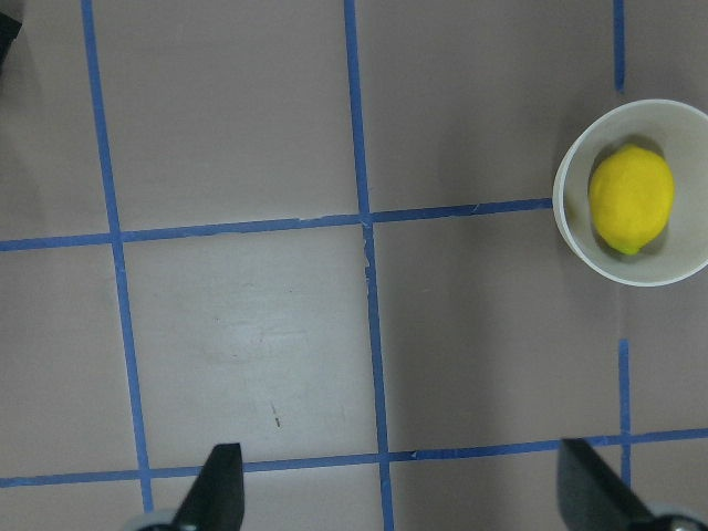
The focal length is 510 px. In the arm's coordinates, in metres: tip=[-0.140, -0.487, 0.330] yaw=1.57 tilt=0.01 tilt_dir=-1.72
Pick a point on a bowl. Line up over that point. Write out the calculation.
Bowl: at (669, 127)
Going straight down, the gripper lands at: (373, 290)
Offset right in the picture ≈ 0.253 m
Offset up in the picture ≈ 0.143 m
Picture right, in the arm's axes = (cos(yaw), sin(yaw)) = (cos(1.57), sin(1.57)) = (0.001, 1.000)
Picture up, in the arm's axes = (-sin(yaw), cos(yaw)) = (-1.000, 0.001)
Move = offset right · picture right + offset up · picture up = 0.253 · (0.001, 1.000) + 0.143 · (-1.000, 0.001) = (-0.143, 0.253) m
Goal = tip + move = (-0.140, -0.487) + (-0.143, 0.253) = (-0.283, -0.234) m
Length of the move = √((-0.143)² + 0.253²) = 0.291 m
Lined up to begin with (within 0.02 m)? 0.291 ≥ 0.02, so no
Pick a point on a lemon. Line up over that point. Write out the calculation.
Lemon: at (633, 181)
Going straight down, the gripper lands at: (373, 290)
Offset right in the picture ≈ 0.216 m
Offset up in the picture ≈ 0.097 m
Picture right, in the arm's axes = (cos(yaw), sin(yaw)) = (cos(1.57), sin(1.57)) = (0.001, 1.000)
Picture up, in the arm's axes = (-sin(yaw), cos(yaw)) = (-1.000, 0.001)
Move = offset right · picture right + offset up · picture up = 0.216 · (0.001, 1.000) + 0.097 · (-1.000, 0.001) = (-0.097, 0.216) m
Goal = tip + move = (-0.140, -0.487) + (-0.097, 0.216) = (-0.237, -0.271) m
Length of the move = √((-0.097)² + 0.216²) = 0.237 m
Lined up to begin with (within 0.02 m)? 0.237 ≥ 0.02, so no
